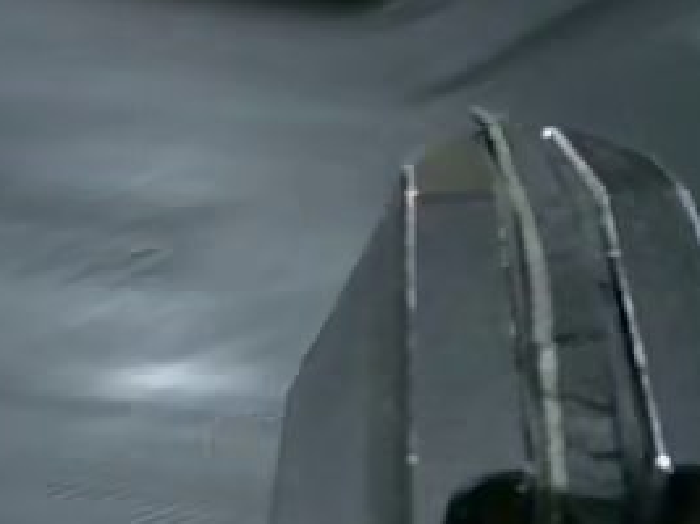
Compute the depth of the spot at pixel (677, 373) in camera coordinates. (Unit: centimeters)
6.2 centimeters
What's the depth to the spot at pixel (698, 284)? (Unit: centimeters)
6.7 centimeters
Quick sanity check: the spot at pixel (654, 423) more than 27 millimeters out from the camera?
Yes
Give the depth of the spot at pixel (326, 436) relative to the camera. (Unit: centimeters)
6.4 centimeters
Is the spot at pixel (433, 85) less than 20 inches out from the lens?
Yes
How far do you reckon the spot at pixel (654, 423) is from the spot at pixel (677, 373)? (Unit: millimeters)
4 millimeters
